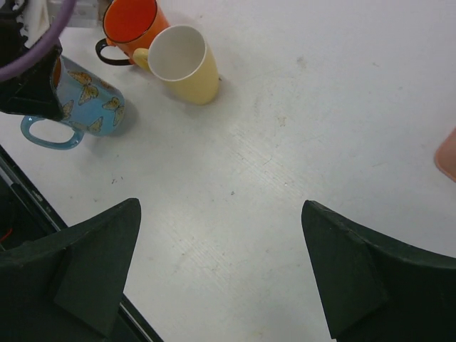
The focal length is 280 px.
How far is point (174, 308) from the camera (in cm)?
39.5
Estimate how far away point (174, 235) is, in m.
0.41
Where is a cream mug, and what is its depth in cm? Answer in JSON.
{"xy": [179, 57], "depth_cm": 40.4}
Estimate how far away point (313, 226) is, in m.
0.13
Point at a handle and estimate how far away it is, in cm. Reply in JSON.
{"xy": [102, 44], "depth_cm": 41.9}
